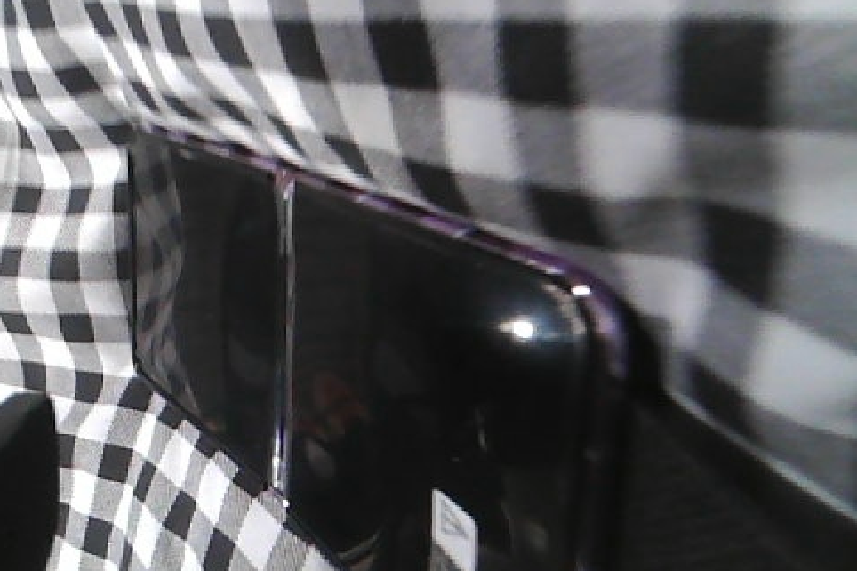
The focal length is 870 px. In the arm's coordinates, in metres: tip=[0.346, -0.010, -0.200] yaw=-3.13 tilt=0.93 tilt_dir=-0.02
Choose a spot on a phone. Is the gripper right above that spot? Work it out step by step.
Phone: at (422, 424)
Where the gripper would land: (450, 409)
Gap right in the image ≈ -0.006 m
Gap up in the image ≈ -0.006 m
Image right, in the arm's axes = (cos(yaw), sin(yaw)) = (cos(-3.13), sin(-3.13)) = (-1.000, -0.012)
Image up, in the arm's axes = (-sin(yaw), cos(yaw)) = (0.012, -1.000)
Move = gap right × image right + gap up × image up = -0.006 × (-1.000, -0.012) + (-0.006) × (0.012, -1.000) = (0.006, 0.006) m
Target = tip + move = (0.346, -0.010) + (0.006, 0.006) = (0.352, -0.004) m
Length of the move = √(0.006² + 0.006²) = 0.008 m
Lined up (within 0.02 m)? 0.008 < 0.02, so yes
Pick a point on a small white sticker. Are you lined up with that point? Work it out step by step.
Small white sticker: at (450, 546)
Where the gripper would land: (450, 409)
Gap right in the image ≈ 0.003 m
Gap up in the image ≈ -0.023 m
Image right, in the arm's axes = (cos(yaw), sin(yaw)) = (cos(-3.13), sin(-3.13)) = (-1.000, -0.012)
Image up, in the arm's axes = (-sin(yaw), cos(yaw)) = (0.012, -1.000)
Move = gap right × image right + gap up × image up = 0.003 × (-1.000, -0.012) + (-0.023) × (0.012, -1.000) = (-0.003, 0.023) m
Target = tip + move = (0.346, -0.010) + (-0.003, 0.023) = (0.343, 0.013) m
Length of the move = √((-0.003)² + 0.023²) = 0.023 m
Lined up (within 0.02 m)? 0.023 ≥ 0.02, so no
